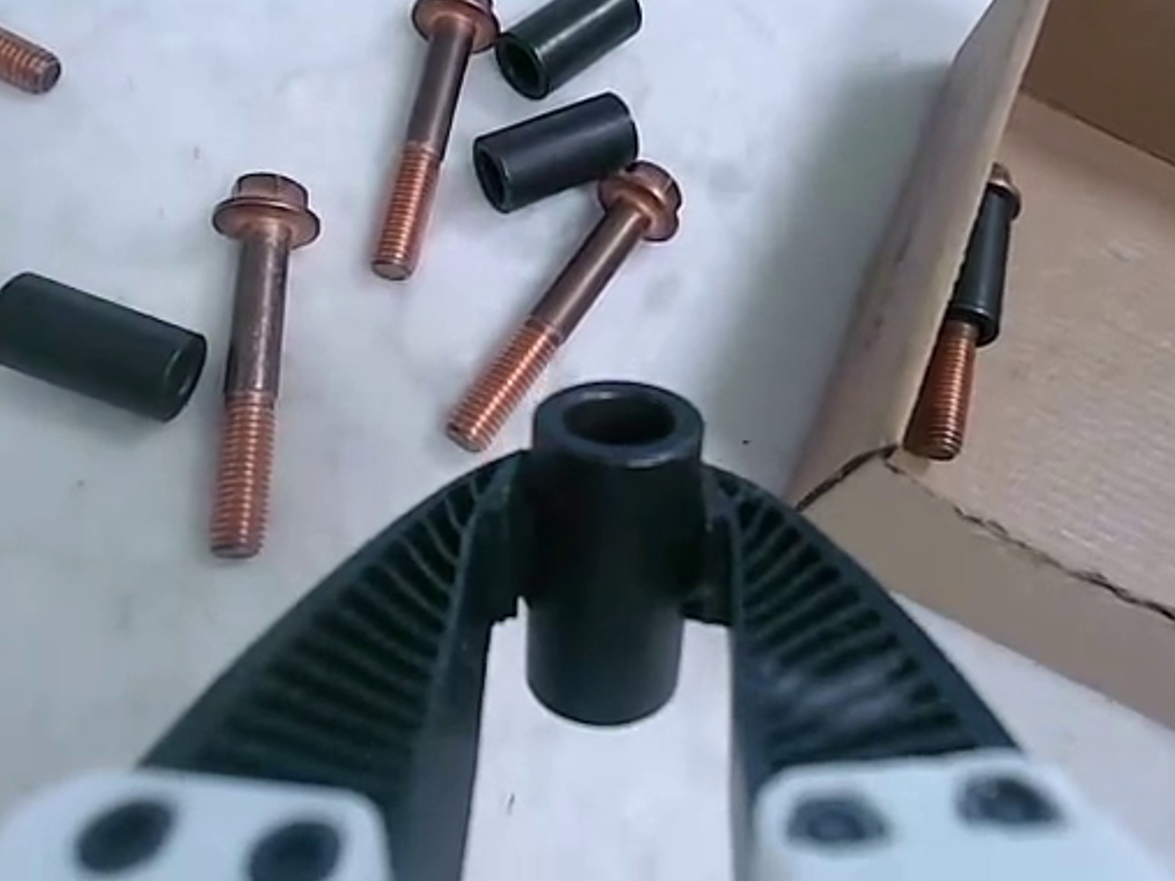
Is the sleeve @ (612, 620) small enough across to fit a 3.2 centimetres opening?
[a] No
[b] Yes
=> [b]
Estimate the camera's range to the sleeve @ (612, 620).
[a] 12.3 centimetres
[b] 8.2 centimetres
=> [a]
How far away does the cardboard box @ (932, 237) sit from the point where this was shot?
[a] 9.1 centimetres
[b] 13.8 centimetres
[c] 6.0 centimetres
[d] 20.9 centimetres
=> [d]
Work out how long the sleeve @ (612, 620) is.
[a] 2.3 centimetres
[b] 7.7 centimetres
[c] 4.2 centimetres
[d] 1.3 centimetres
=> [c]
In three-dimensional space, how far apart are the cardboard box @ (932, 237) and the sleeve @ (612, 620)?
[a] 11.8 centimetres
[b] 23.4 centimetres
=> [a]
